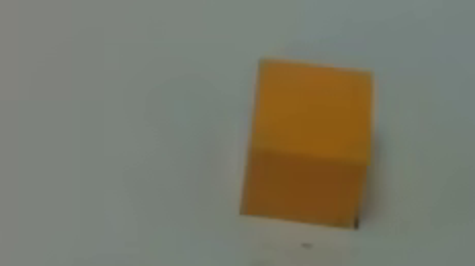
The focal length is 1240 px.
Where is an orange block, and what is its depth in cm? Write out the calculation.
Pixel: (310, 146)
Edges: (300, 220), (320, 66)
Span in the image = sqrt((320 - 300)**2 + (220 - 66)**2) = 155 px
True span ~ 5.5 cm
Depth = focal length * true span / span in the image = 1240 * 5.5 / 155 = 44.0 cm
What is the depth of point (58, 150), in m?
0.445
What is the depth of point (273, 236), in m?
0.441
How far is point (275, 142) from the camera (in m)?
0.414
